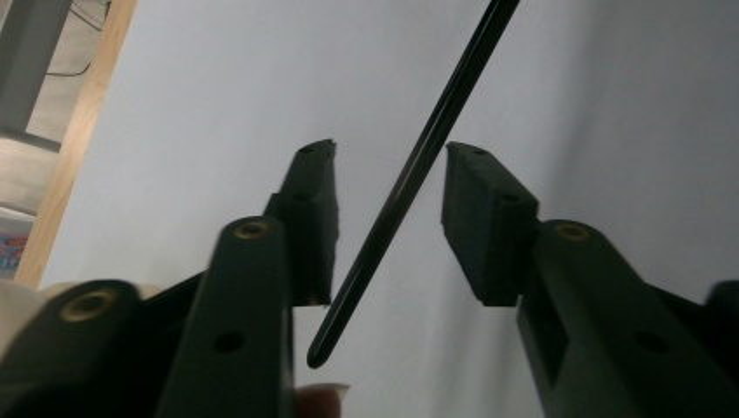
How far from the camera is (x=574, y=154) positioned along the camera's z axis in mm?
143

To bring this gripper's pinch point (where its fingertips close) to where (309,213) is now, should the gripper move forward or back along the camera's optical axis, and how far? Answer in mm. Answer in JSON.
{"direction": "back", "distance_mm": 29}

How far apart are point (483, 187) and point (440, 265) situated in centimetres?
7.7

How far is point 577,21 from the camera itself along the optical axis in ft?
0.50

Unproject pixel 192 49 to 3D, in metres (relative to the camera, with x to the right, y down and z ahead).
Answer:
(-0.129, -0.116, 0.273)

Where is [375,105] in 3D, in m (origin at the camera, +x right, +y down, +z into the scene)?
(0.003, -0.052, 0.189)

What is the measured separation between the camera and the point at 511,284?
84 mm

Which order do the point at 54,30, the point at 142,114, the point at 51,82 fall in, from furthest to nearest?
1. the point at 51,82
2. the point at 54,30
3. the point at 142,114

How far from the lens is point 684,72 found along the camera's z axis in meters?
0.13

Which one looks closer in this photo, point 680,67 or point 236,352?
point 236,352

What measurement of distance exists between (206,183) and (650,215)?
22.4cm

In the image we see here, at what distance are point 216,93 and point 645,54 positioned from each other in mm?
231

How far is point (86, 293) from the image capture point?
0.06 metres

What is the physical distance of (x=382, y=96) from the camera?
7.40 inches

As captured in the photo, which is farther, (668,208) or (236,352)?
(668,208)

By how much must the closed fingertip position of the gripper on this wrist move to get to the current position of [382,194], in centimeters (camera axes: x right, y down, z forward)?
(0.1, -0.2, 6.8)

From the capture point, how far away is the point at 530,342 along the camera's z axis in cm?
7.5

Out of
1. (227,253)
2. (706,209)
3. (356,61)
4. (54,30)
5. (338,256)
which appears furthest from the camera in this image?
(54,30)

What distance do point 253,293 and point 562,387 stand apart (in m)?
0.05

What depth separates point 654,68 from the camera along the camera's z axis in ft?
0.45

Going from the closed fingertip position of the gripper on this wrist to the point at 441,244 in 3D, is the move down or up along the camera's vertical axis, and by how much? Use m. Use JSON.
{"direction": "down", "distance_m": 0.019}

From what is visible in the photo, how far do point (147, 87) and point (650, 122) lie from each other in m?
0.32

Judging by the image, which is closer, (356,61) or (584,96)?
(584,96)

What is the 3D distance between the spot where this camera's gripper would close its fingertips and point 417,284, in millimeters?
65

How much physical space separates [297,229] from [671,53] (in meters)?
0.15

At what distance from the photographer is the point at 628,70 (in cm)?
14.1

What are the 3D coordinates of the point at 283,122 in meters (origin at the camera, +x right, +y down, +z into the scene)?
(-0.049, -0.049, 0.215)
